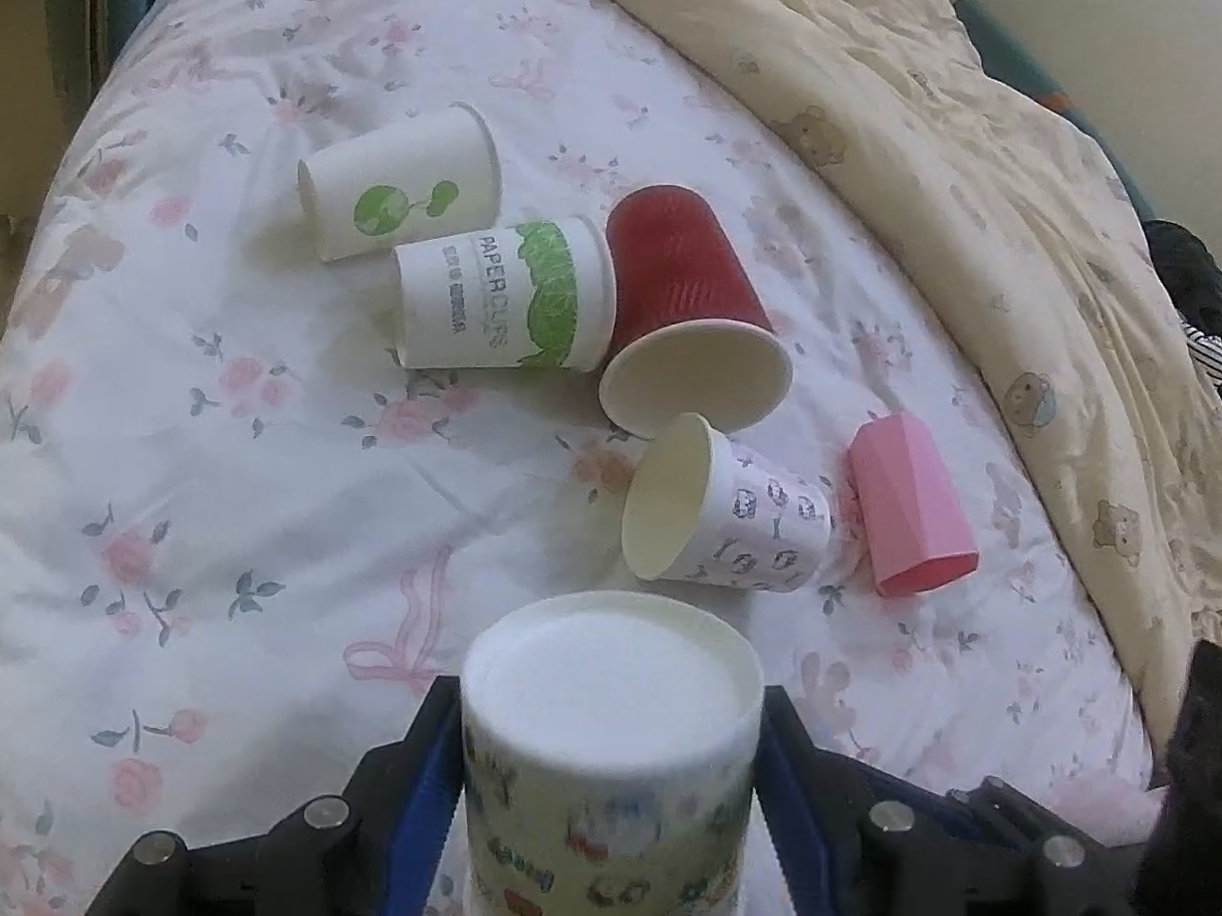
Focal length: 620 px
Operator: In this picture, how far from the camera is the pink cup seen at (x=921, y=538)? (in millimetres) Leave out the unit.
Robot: 300
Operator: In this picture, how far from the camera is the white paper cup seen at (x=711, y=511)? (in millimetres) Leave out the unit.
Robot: 227
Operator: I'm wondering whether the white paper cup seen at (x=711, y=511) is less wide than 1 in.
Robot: No.
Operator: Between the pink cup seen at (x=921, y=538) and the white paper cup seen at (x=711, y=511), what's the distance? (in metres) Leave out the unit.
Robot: 0.149
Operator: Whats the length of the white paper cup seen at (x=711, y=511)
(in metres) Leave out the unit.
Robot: 0.090
